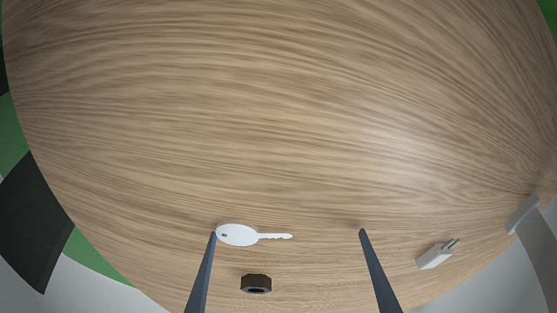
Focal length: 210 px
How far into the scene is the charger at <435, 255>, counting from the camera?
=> 6.0 in
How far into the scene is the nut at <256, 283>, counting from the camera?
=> 6.3 in
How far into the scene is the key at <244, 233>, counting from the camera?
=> 4.6 in
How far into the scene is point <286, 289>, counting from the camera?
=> 7.9 in
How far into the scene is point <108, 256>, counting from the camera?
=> 7.1 in
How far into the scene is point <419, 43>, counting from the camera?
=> 2.2 in
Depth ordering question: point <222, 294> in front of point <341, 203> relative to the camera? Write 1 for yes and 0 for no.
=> 0
